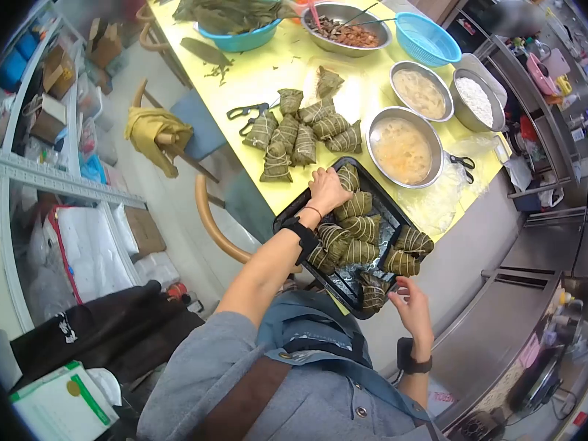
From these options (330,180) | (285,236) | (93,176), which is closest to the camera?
(285,236)

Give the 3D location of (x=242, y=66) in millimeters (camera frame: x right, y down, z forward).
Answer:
(-177, -505, 606)

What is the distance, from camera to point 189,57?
607 mm

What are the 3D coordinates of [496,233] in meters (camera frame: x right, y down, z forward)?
(1.558, 0.104, 1.220)

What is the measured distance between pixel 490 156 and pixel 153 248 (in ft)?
5.948

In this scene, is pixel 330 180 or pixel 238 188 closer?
pixel 330 180

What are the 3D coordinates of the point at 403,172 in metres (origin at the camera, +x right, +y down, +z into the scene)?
(0.289, -0.126, 0.537)

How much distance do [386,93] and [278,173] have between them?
1.487ft

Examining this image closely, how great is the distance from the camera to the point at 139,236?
107.8 cm

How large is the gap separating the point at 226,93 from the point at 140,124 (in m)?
0.358

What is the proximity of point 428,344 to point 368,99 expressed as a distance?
2.178 feet

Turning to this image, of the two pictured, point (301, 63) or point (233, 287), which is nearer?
point (233, 287)

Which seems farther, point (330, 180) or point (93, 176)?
point (93, 176)

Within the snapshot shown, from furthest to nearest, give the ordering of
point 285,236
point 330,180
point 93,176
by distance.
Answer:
point 93,176
point 330,180
point 285,236

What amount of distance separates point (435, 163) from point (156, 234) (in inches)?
60.00

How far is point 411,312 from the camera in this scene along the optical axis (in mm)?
347

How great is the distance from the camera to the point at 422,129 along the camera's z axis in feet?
1.843

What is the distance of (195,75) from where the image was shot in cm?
60.2

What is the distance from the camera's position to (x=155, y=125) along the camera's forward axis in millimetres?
644

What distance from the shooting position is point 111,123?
1.227 meters

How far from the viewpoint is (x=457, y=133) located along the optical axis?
2.038ft

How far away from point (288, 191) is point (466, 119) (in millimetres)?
743

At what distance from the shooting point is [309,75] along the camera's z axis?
598mm
